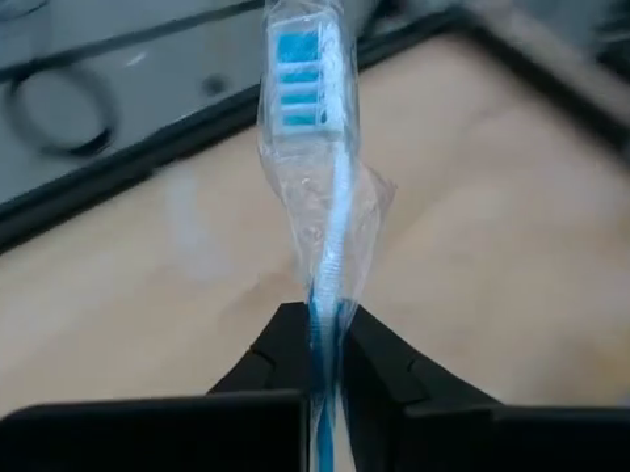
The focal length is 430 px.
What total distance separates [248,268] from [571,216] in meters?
0.35

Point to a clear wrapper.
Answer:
(314, 172)

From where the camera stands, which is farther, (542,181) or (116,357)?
(542,181)

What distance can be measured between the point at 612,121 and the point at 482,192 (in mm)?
278

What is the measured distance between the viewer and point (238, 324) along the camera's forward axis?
0.879 ft

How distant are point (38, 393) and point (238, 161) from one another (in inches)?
8.34

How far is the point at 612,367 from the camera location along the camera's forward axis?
0.35 metres

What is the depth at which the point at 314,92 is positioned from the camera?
0.10 m

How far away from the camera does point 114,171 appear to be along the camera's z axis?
0.28 m

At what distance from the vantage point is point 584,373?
34.2 cm

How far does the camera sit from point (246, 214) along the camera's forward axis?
31.6 cm

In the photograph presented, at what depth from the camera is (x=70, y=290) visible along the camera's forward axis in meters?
0.24

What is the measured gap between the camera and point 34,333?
22.3cm

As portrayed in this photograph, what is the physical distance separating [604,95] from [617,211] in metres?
0.21

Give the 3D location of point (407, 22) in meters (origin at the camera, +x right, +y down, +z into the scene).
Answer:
(0.116, -0.269, 0.546)

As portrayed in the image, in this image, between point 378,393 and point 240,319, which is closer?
point 378,393

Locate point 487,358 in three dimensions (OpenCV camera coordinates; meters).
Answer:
(0.126, 0.090, 0.319)
